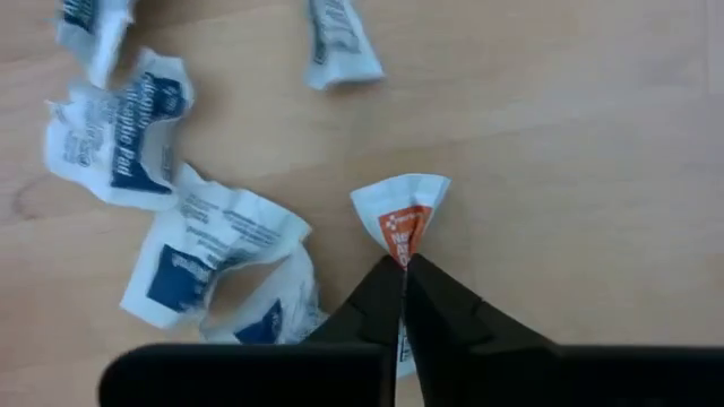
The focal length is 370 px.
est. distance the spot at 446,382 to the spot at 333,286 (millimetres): 55
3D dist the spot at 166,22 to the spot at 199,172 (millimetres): 44
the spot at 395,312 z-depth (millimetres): 69
